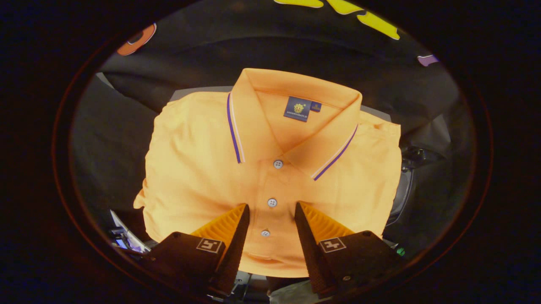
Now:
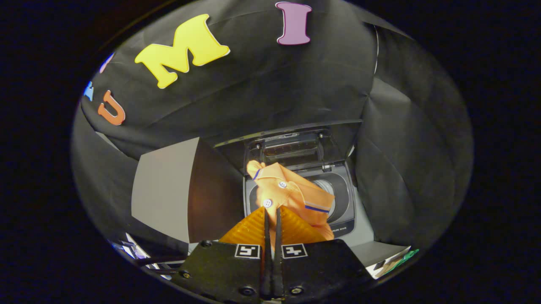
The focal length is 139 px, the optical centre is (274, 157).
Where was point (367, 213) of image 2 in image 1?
hidden
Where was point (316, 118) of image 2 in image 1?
hidden
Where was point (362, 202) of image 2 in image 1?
hidden
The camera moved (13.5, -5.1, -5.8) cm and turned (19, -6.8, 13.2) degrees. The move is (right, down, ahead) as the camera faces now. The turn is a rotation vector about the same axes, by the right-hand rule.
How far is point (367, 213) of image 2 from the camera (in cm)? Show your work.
Same point in image 1: hidden, so can't triangulate
Depth by eye ≈ 84.9 cm
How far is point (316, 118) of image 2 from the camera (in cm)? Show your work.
Same point in image 1: hidden, so can't triangulate
Depth by eye ≈ 78.3 cm
